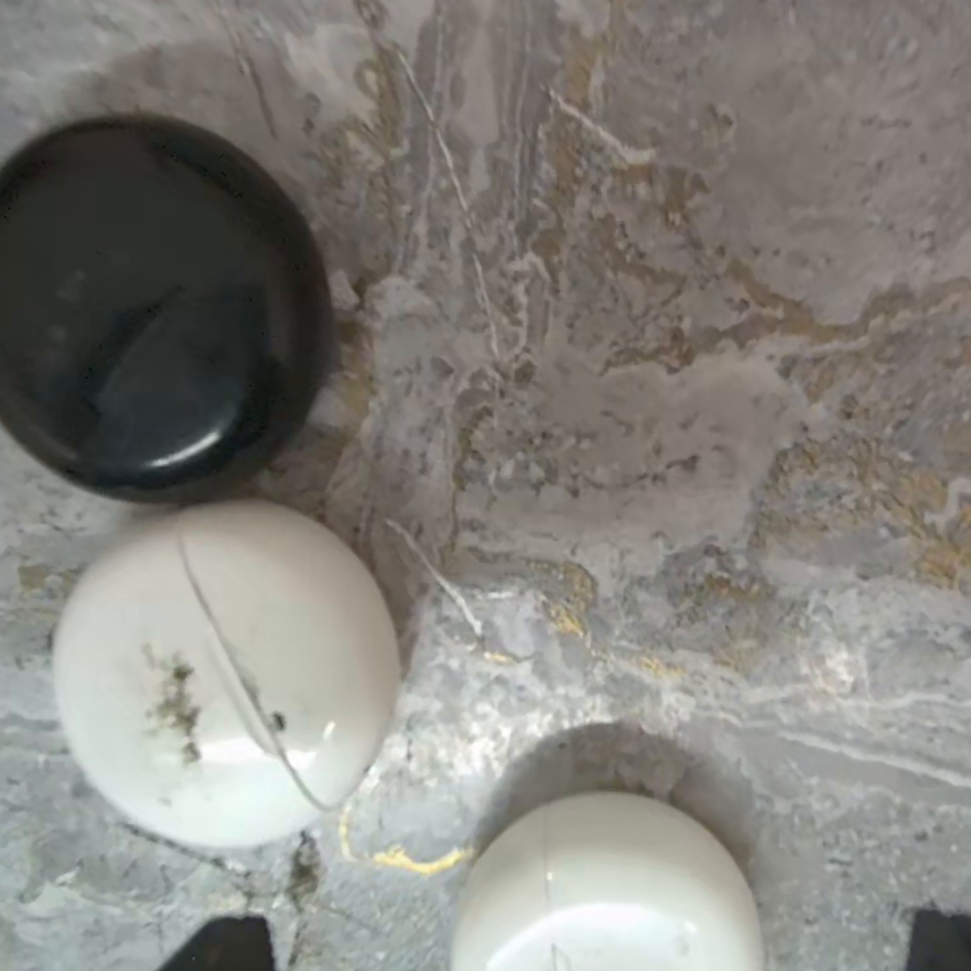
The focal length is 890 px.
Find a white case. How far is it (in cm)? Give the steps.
Pixel: (603, 959)
Opposite edges: (449, 959), (763, 959)
Span in pixels = 763 - 449 = 314 px
Actual span ~ 4.8 cm
Distance = focal length * actual span / span in pixels = 890 * 4.8 / 314 = 13.6 cm
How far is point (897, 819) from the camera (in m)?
0.15
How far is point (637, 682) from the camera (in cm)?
14.4
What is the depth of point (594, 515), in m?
0.14
